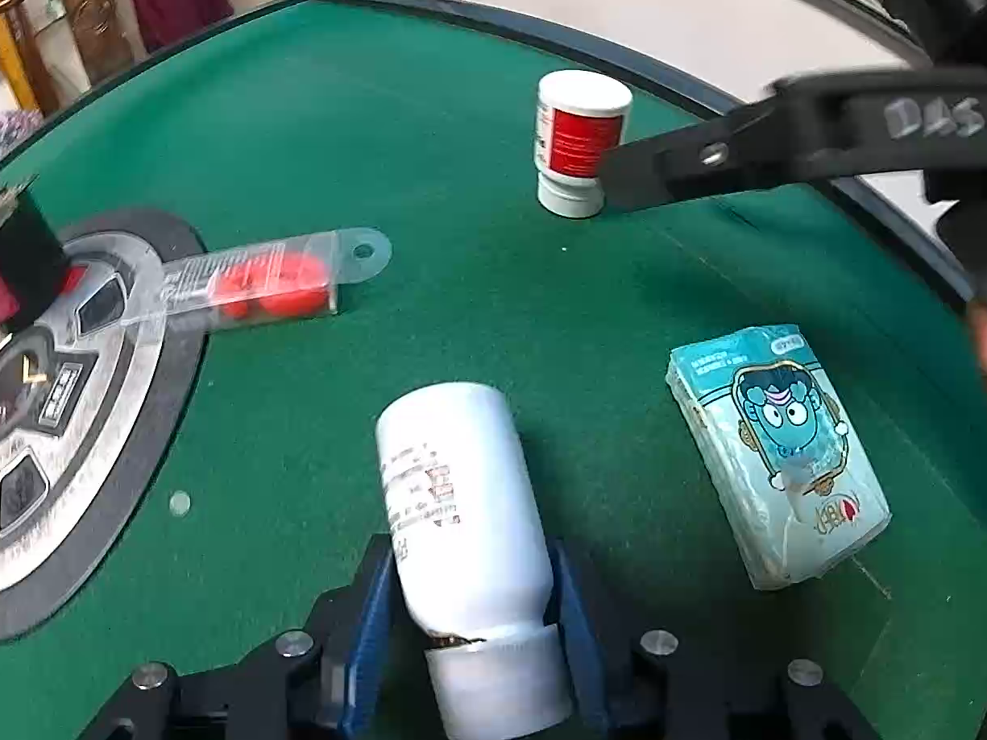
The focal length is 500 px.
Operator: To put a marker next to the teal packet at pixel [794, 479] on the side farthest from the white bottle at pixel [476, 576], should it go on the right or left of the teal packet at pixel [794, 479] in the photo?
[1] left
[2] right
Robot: [2]
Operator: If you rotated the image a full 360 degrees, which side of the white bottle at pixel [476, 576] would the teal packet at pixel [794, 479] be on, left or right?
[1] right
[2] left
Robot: [1]
